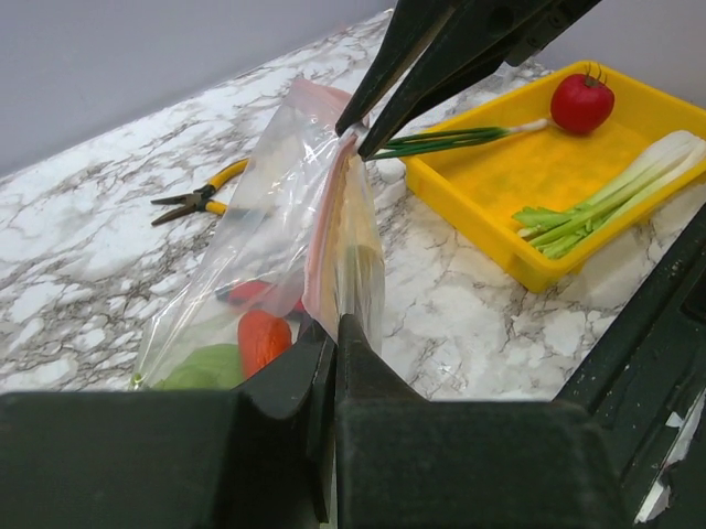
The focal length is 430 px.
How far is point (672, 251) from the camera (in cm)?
48.7
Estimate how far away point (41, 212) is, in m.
0.556
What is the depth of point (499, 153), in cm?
59.8
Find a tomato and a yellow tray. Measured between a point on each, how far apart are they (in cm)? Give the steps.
Tomato: at (581, 101), depth ≈ 58.2 cm
Yellow tray: at (547, 168), depth ≈ 57.8 cm
Difference across the image ≈ 10.4 cm
Depth difference = 58.2 − 57.8 = 0.4 cm
Distance = √(difference across the image² + depth difference²) = √(10.4² + 0.4²) = 10.4 cm
